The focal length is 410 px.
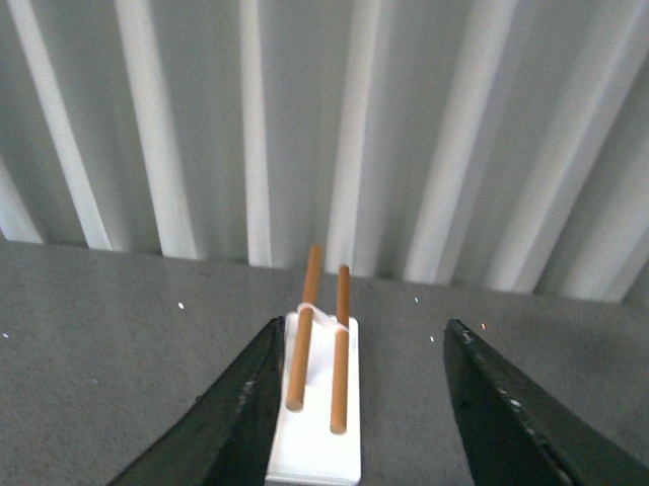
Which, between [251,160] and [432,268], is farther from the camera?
[432,268]

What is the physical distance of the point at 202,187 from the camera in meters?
0.667

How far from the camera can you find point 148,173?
0.638 meters

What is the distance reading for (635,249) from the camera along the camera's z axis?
66.4cm

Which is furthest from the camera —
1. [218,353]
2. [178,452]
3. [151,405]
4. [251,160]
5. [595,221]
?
[595,221]

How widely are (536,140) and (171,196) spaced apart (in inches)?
22.49

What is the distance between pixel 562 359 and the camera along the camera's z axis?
1.978 ft

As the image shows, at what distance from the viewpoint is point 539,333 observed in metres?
0.649

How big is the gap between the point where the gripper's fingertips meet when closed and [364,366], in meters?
0.483

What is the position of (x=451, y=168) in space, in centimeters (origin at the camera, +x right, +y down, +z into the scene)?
(18.9, -12.0, 60.0)

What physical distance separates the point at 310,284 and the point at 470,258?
1.195ft

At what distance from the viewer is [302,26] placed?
1.697ft

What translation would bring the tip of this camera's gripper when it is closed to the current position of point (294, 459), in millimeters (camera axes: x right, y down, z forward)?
(-41, 209, 339)

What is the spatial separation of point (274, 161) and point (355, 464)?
419 mm

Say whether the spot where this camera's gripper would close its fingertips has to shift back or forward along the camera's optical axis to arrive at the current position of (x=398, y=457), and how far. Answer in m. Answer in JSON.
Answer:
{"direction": "forward", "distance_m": 0.349}

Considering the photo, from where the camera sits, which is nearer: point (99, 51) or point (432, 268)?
point (99, 51)

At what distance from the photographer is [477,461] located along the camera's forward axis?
83mm

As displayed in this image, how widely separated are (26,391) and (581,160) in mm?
806

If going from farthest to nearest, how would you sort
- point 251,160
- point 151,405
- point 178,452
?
point 251,160 → point 151,405 → point 178,452

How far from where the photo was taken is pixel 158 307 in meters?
0.633

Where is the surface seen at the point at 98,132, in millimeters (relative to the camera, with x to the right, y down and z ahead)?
(-351, -182, 625)

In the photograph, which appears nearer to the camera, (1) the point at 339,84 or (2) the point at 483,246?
(1) the point at 339,84

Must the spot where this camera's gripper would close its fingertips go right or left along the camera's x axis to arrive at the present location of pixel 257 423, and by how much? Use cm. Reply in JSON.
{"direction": "left", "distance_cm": 2.1}

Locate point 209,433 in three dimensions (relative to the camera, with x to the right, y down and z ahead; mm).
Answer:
(-18, 29, 63)

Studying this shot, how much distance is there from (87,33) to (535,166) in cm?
67.3

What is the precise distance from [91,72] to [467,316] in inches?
27.08

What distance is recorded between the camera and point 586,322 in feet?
2.234
